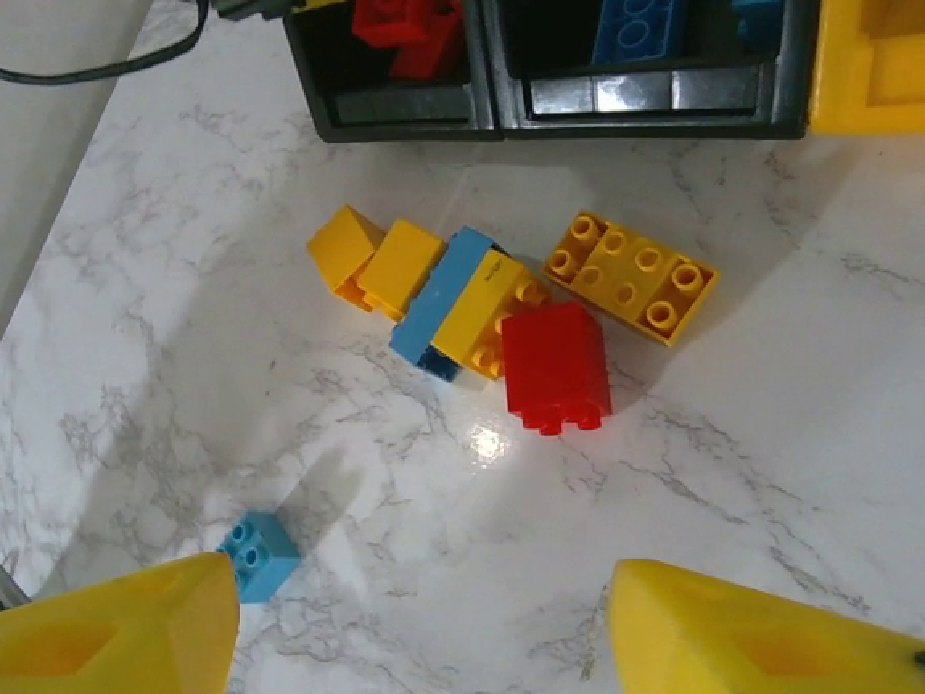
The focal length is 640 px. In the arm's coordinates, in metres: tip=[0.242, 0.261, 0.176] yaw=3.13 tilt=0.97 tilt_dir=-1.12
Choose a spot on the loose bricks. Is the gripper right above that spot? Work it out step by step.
Loose bricks: pixel (468, 314)
Going straight down, the gripper lands at: (680, 602)
Error right in the picture ≈ -0.060 m
Error up in the picture ≈ 0.110 m
Picture right, in the arm's axes = (cos(yaw), sin(yaw)) = (cos(3.13), sin(3.13)) = (-1.000, 0.012)
Picture up, in the arm's axes = (-sin(yaw), cos(yaw)) = (-0.012, -1.000)
Move = error right * picture right + error up * picture up = -0.060 * (-1.000, 0.012) + 0.110 * (-0.012, -1.000) = (0.059, -0.111) m
Target = tip + move = (0.242, 0.261) + (0.059, -0.111) = (0.301, 0.150) m
Distance to move = sqrt(0.059^2 + (-0.111)^2) = 0.126 m
Lined up (within 0.02 m)? 0.126 >= 0.02, so no
